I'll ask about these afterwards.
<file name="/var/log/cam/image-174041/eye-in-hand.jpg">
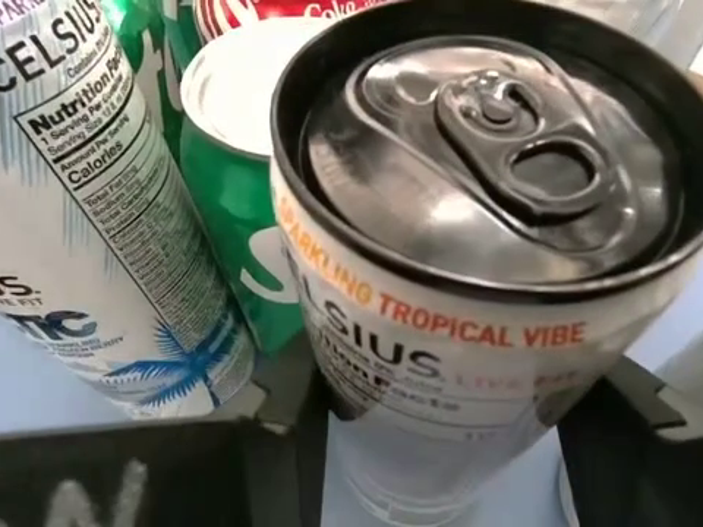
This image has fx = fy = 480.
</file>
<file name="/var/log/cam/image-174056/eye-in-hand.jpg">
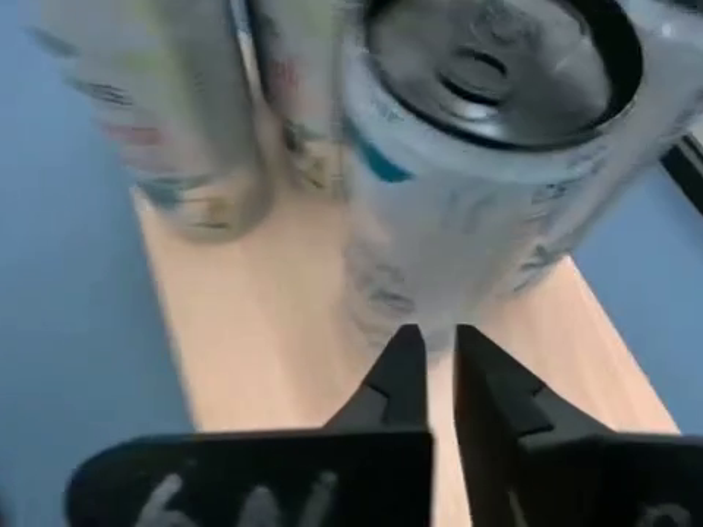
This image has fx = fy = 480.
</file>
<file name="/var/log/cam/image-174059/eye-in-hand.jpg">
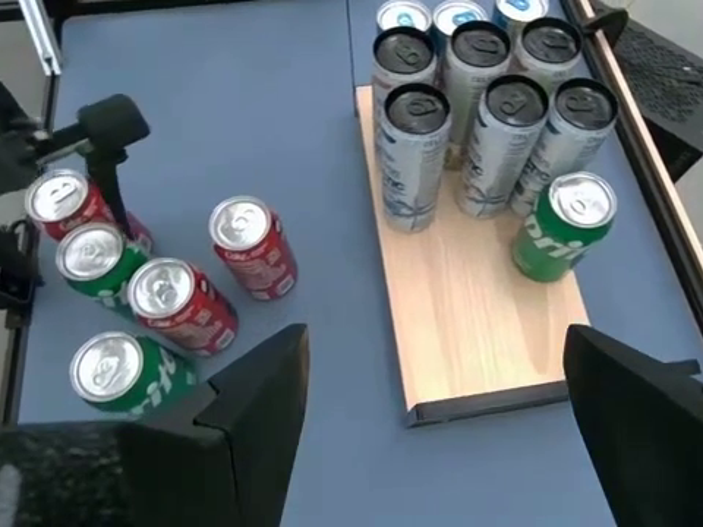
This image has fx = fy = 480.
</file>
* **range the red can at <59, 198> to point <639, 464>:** 496 millimeters.
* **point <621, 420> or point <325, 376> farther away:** Point <325, 376>.
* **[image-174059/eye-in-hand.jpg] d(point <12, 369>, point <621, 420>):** 584 millimeters.
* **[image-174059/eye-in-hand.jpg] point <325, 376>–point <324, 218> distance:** 184 millimeters.
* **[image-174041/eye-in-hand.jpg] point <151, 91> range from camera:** 168 millimeters.
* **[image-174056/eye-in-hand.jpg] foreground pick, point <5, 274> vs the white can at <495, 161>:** The white can at <495, 161>.
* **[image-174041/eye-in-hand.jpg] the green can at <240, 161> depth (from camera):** 107 millimeters.
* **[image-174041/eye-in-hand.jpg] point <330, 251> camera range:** 52 millimeters.
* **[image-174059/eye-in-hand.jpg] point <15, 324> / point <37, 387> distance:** 71 millimeters.
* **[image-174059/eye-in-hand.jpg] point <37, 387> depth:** 503 millimeters.
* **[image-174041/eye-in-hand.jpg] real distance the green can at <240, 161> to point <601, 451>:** 90 millimeters.
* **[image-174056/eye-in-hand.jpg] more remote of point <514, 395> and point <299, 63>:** Point <299, 63>.
